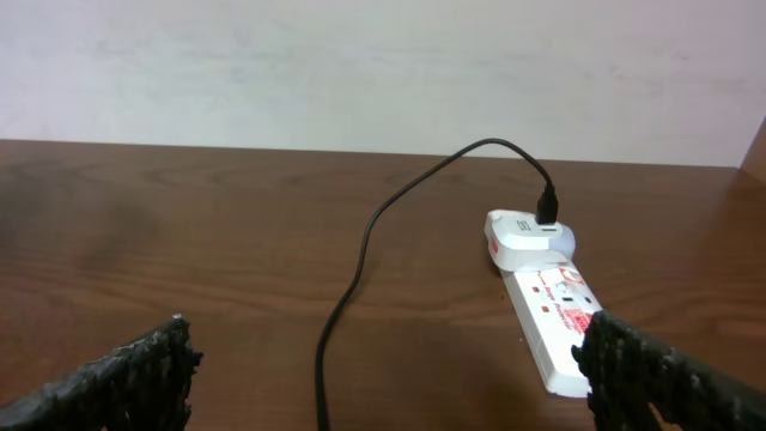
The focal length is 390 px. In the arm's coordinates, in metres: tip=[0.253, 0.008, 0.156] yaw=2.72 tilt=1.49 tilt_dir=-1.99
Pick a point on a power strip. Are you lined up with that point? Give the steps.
Power strip: at (554, 301)
Where the gripper would land, going straight down: below the image
Gap right in the image ~ 0.137 m
Gap up in the image ~ 0.166 m
Image right, in the arm's axes = (cos(yaw), sin(yaw)) = (cos(2.72), sin(2.72)) = (-0.912, 0.409)
Image up, in the arm's axes = (-sin(yaw), cos(yaw)) = (-0.409, -0.912)
Move = gap right * image right + gap up * image up = 0.137 * (-0.912, 0.409) + 0.166 * (-0.409, -0.912) = (-0.193, -0.095) m
New position = tip + move = (0.253, 0.008) + (-0.193, -0.095) = (0.060, -0.087) m
Length of the move = sqrt((-0.193)**2 + (-0.095)**2) = 0.215 m
Lined up (within 0.02 m)? 0.215 >= 0.02, so no
